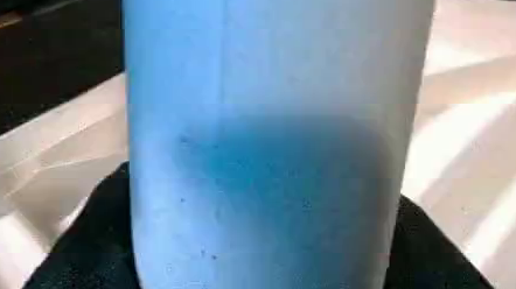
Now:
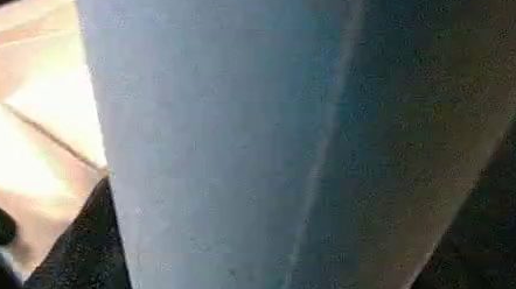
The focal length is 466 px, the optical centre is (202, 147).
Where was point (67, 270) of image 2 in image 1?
on the gripper
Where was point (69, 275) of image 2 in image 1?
on the gripper
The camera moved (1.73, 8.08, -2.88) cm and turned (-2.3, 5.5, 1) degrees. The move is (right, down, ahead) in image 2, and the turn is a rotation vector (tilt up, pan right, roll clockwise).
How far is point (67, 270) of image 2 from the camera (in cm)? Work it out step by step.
Match in image 1: it moves with the camera, so can't triangulate
Depth ≈ 7.5 cm
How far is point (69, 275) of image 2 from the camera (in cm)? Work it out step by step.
Match in image 1: it moves with the camera, so can't triangulate
Depth ≈ 7.4 cm
